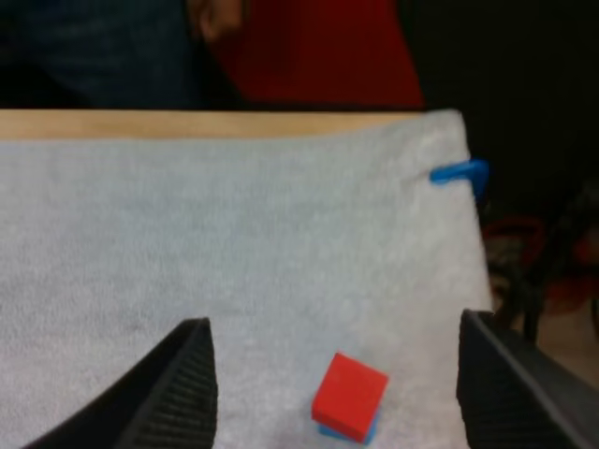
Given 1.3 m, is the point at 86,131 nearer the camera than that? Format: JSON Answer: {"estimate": true}
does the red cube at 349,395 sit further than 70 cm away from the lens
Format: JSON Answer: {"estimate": false}
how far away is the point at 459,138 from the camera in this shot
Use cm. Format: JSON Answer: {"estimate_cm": 57.5}
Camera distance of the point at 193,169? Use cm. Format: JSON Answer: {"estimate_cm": 55.2}
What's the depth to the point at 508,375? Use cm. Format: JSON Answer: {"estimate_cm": 9.7}
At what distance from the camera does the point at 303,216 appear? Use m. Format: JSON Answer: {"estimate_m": 0.528}
